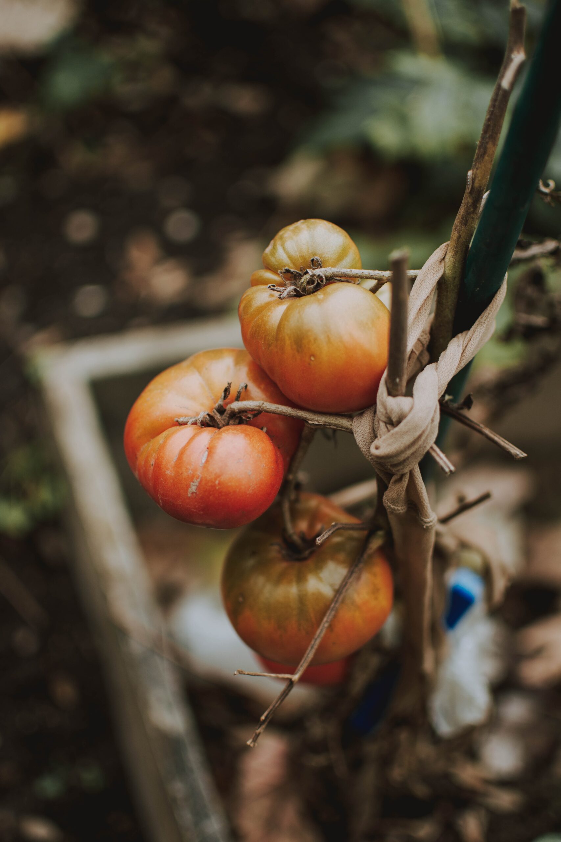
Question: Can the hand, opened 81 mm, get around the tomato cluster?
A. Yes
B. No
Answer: B

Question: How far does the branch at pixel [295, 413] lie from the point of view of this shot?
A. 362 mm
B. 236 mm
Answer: A

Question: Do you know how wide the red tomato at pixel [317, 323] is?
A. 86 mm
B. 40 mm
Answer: A

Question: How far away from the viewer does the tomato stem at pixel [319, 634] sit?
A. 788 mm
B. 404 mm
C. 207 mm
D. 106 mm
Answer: B

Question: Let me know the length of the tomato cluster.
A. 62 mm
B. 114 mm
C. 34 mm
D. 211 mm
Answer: D

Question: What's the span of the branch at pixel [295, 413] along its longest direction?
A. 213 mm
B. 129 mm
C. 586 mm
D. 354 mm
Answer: B

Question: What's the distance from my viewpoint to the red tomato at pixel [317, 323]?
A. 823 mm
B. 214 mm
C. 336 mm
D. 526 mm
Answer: C

